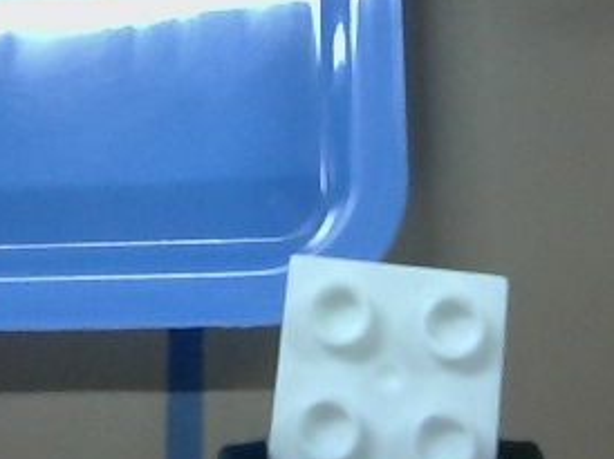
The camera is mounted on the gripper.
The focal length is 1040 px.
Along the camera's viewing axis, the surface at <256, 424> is 27.9 centimeters out.
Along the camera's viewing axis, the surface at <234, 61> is 29.5 centimeters out.
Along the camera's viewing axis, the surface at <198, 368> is 28.3 centimeters out.
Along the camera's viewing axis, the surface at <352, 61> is 26.0 centimeters out.
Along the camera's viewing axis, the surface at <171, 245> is 28.7 centimeters out.
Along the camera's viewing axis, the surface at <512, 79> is 28.3 centimeters out.
